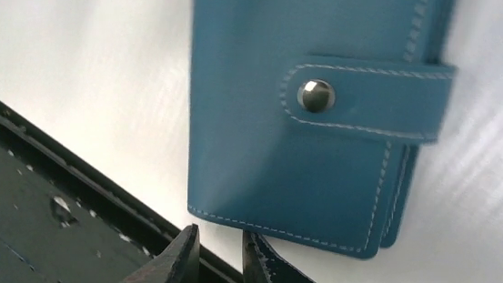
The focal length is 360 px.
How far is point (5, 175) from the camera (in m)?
0.210
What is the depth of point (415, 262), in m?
0.125
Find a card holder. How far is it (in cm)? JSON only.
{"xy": [319, 90], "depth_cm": 10.2}
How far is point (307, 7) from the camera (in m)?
0.098
